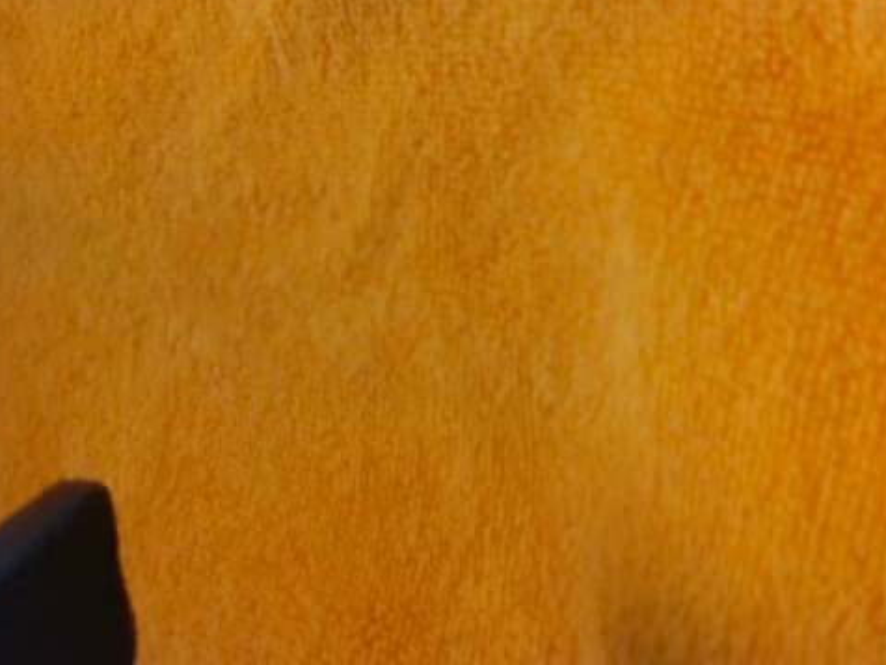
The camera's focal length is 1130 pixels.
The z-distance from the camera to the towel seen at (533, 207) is 13.6cm.
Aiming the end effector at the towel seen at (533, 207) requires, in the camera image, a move up.
